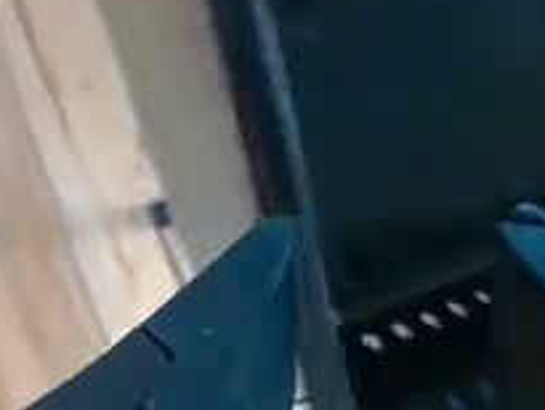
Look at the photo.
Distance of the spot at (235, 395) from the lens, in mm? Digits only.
65
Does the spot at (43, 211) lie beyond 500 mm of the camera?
No.
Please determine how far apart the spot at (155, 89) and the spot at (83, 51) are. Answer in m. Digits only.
0.031
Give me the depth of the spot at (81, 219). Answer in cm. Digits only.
34.1
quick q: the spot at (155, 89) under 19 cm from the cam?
No.
